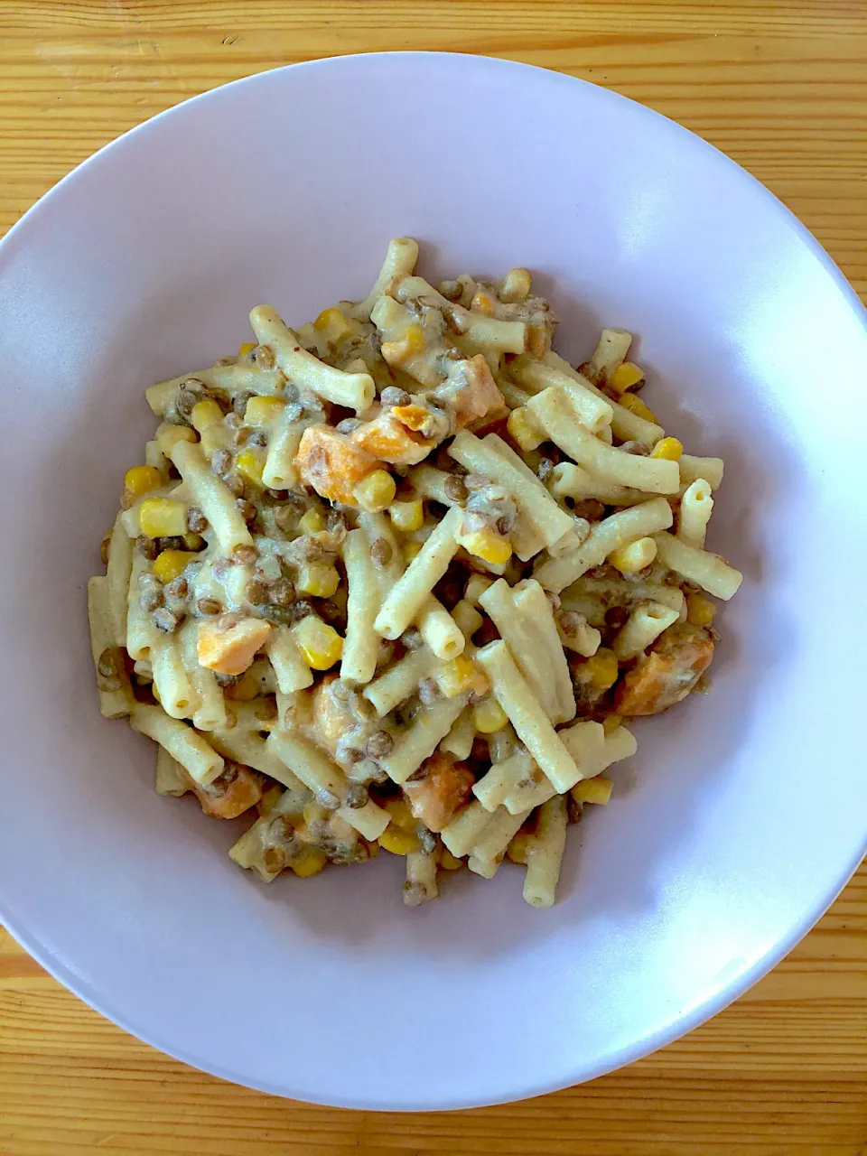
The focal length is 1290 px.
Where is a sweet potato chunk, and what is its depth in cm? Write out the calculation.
Location: (665, 672)
Opposite edges: (619, 713), (708, 631)
Apparent span = √((708 - 619)² + (713 - 631)²) = 121 px
Physical span ≈ 3.1 cm
Distance = focal length · physical span / apparent span = 1290 · 3.1 / 121 = 33.0 cm
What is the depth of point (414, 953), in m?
0.328
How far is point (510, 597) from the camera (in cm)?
30.9
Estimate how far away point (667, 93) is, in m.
0.369
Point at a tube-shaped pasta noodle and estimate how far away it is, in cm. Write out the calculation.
Location: (527, 715)
Opposite edges: (486, 647), (570, 787)
Apparent span = √((570 - 486)² + (787 - 647)²) = 163 px
Physical span ≈ 3.9 cm
Distance = focal length · physical span / apparent span = 1290 · 3.9 / 163 = 30.9 cm
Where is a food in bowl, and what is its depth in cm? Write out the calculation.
Location: (407, 581)
Opposite edges: (157, 747), (652, 414)
Apparent span = √((652 - 157)² + (747 - 414)²) = 597 px
Physical span ≈ 14.9 cm
Distance = focal length · physical span / apparent span = 1290 · 14.9 / 597 = 32.2 cm
